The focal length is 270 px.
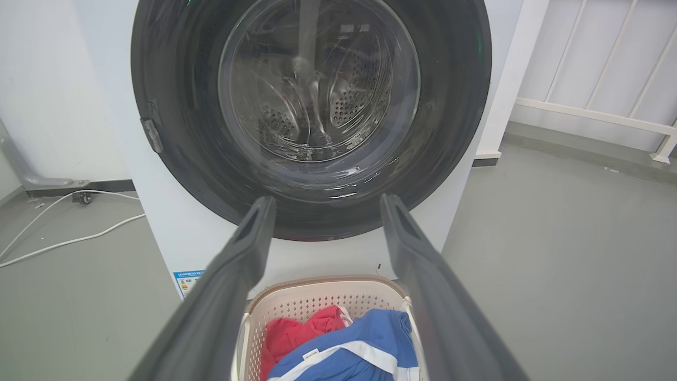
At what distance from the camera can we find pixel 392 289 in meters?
0.52

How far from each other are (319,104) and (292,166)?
0.12m

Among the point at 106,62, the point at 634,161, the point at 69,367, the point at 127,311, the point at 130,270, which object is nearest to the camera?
the point at 106,62

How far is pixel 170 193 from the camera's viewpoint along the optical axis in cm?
43.6

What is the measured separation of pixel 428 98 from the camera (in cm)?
40.6

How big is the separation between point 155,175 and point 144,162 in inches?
0.98

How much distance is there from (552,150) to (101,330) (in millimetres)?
2059

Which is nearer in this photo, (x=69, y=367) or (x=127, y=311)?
(x=69, y=367)

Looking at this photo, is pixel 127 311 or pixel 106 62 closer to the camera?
pixel 106 62

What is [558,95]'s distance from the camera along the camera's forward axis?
1540mm

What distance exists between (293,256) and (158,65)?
0.40 metres

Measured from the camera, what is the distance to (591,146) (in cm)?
144.5

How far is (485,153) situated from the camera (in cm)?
127.3

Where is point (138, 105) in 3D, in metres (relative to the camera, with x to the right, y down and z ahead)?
(-0.257, -0.109, 0.333)

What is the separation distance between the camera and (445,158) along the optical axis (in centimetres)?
44.5

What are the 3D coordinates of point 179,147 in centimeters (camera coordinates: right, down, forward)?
(-22.3, -6.0, 37.1)

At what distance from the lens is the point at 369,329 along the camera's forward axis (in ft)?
1.55

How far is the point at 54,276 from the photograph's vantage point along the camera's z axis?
68.7cm

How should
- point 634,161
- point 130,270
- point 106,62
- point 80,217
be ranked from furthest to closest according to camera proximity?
1. point 634,161
2. point 80,217
3. point 130,270
4. point 106,62

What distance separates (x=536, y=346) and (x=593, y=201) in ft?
2.73

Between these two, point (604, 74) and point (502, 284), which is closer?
point (502, 284)

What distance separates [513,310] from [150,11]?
2.931ft

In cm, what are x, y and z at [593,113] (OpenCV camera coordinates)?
(146.3, -44.4, 145.7)
